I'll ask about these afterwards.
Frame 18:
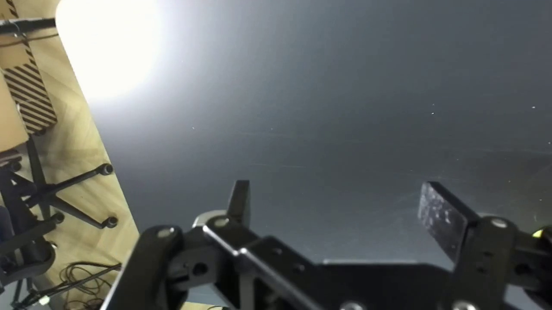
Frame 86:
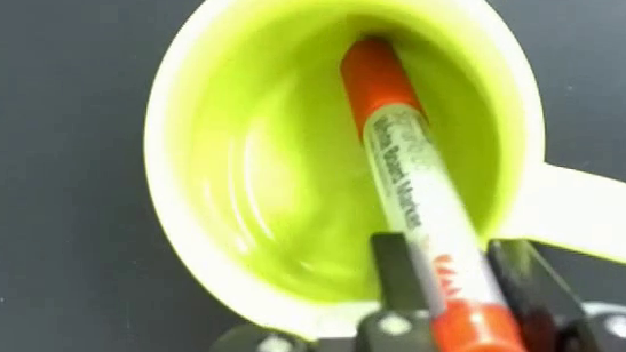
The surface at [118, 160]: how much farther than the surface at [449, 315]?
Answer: ~0.144 m
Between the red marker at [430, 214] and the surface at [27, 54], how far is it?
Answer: ~0.180 m
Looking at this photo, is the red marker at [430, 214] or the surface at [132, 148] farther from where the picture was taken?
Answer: the surface at [132, 148]
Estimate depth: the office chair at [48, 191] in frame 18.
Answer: ~1.618 m
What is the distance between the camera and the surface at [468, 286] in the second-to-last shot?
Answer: ~0.076 m
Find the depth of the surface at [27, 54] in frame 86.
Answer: ~0.288 m
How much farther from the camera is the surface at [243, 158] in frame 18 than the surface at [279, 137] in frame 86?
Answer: 0.319 m
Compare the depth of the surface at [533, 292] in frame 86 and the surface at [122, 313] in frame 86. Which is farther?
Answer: the surface at [122, 313] in frame 86
